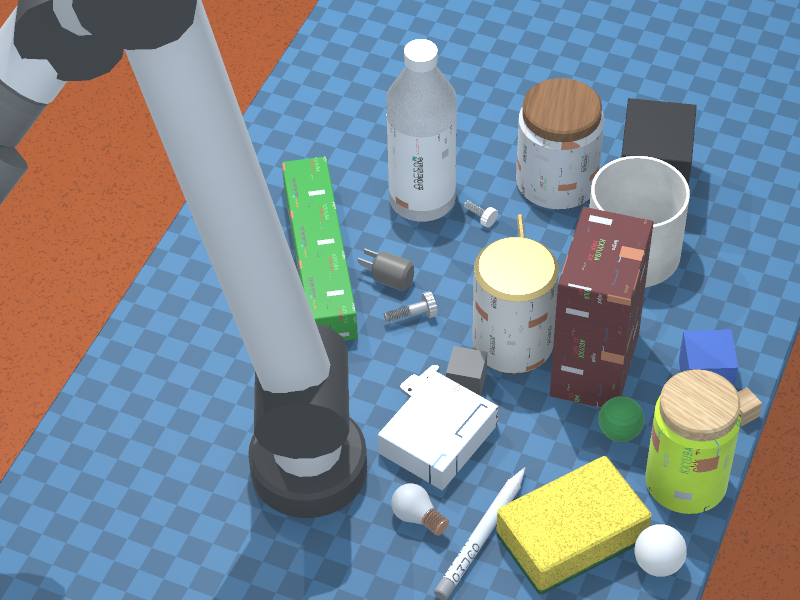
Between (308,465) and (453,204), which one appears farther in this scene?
(453,204)

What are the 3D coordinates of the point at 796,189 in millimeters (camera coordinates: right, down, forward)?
(387, -108, 1853)

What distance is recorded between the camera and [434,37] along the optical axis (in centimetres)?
200.0

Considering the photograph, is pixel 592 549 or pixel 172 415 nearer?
pixel 592 549

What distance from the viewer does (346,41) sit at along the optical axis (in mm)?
1998

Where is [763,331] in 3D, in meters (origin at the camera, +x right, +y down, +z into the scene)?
(0.334, 0.029, 1.741)

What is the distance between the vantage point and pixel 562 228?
182.6cm

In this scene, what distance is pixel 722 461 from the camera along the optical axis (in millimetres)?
1561

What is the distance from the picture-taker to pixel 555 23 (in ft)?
6.60

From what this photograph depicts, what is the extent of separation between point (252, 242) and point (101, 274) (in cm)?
130.3

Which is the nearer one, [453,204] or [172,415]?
[172,415]

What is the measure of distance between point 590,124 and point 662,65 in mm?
238

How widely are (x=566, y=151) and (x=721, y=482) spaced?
0.36 meters

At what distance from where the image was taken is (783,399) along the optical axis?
8.158 feet

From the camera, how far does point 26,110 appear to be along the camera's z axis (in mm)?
1350

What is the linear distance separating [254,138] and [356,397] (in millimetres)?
343

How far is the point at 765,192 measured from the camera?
1851 millimetres

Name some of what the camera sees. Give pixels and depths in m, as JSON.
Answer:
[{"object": "block", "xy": [468, 368], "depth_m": 1.681}, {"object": "ball", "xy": [621, 419], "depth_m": 1.637}]
